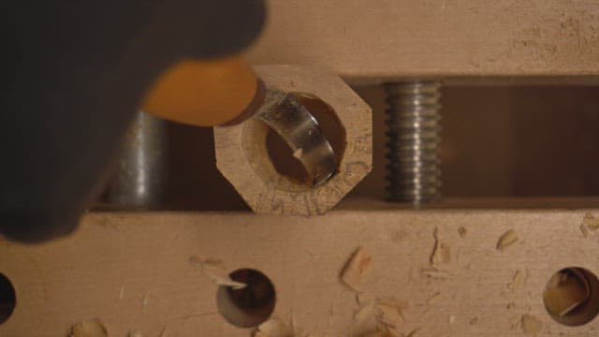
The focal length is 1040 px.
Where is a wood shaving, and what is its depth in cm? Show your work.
Position in the image: (216, 272)
Edges: (191, 256), (241, 288)
Apparent size = √((241 - 191)² + (288 - 256)²) = 59 px
True size ≈ 2.1 cm
Distance = focal length × true size / apparent size = 1040 × 2.1 / 59 = 37.0 cm
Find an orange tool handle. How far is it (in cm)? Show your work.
Position in the image: (205, 92)
Edges: (144, 98), (262, 86)
Apparent size = √((262 - 144)² + (98 - 86)²) = 119 px
True size ≈ 3.4 cm
Distance = focal length × true size / apparent size = 1040 × 3.4 / 119 = 29.7 cm
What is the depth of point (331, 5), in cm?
36.8
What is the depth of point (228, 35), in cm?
26.2
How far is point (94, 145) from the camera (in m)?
0.245
